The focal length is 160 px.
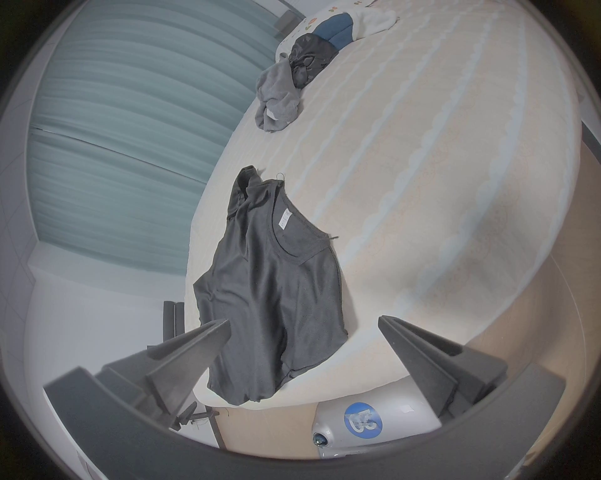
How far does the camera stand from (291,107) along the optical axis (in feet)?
1.035

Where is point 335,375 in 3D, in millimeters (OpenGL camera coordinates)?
(41, -154, -148)

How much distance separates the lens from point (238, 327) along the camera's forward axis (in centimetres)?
30.3

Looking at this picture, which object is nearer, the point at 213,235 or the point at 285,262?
the point at 285,262

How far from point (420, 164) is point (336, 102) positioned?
221 mm

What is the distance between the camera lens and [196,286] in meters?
0.485

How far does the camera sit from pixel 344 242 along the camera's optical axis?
18.1 cm

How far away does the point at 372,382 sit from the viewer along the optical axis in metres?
0.124

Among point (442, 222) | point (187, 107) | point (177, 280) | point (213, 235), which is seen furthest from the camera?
point (177, 280)

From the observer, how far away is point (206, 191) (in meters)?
1.127

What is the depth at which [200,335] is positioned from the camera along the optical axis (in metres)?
0.064

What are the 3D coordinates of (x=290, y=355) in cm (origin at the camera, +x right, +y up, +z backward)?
(-1.3, -15.2, -18.7)

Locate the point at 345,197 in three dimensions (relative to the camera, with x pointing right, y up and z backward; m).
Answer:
(0.056, 0.053, -0.194)

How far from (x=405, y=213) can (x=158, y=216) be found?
85.07 inches

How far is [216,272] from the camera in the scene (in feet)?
1.468

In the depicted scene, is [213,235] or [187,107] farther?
[187,107]

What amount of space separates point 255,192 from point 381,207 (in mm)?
244

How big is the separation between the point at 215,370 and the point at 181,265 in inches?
91.24

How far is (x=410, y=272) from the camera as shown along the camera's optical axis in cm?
12.4

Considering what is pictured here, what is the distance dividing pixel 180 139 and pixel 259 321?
5.498ft

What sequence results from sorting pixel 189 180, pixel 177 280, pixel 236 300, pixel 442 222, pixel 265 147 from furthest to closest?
pixel 177 280 → pixel 189 180 → pixel 265 147 → pixel 236 300 → pixel 442 222

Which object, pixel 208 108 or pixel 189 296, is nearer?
pixel 189 296

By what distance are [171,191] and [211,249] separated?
4.522ft
